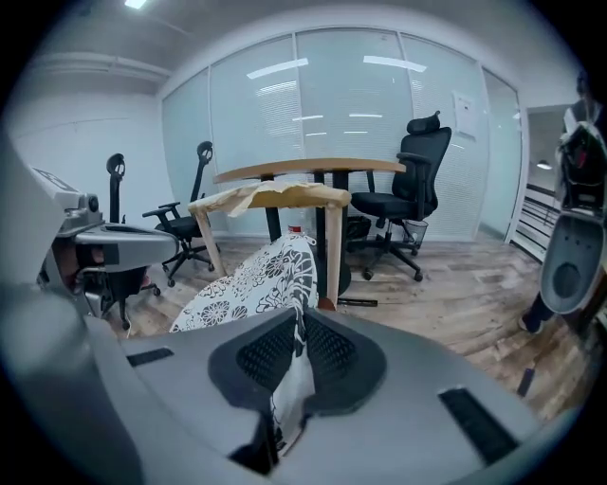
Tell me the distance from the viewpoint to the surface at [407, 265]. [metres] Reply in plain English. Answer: The surface at [407, 265] lies at roughly 1.008 m from the camera.
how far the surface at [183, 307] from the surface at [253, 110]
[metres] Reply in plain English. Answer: Going straight from the surface at [183, 307] to the surface at [253, 110] covers 1.864 m.
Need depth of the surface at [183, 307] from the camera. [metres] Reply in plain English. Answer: Relative to the camera, the surface at [183, 307] sits at a depth of 0.758 m.
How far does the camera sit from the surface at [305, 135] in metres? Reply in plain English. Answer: In camera coordinates, the surface at [305, 135] has a depth of 1.168 m.
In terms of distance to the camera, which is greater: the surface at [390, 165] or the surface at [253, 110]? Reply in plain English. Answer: Of the surface at [390, 165] and the surface at [253, 110], the one with the larger depth is the surface at [253, 110].
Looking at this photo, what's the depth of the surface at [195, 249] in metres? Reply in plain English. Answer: In camera coordinates, the surface at [195, 249] has a depth of 1.232 m.
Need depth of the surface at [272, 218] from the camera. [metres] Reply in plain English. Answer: Relative to the camera, the surface at [272, 218] sits at a depth of 0.818 m.
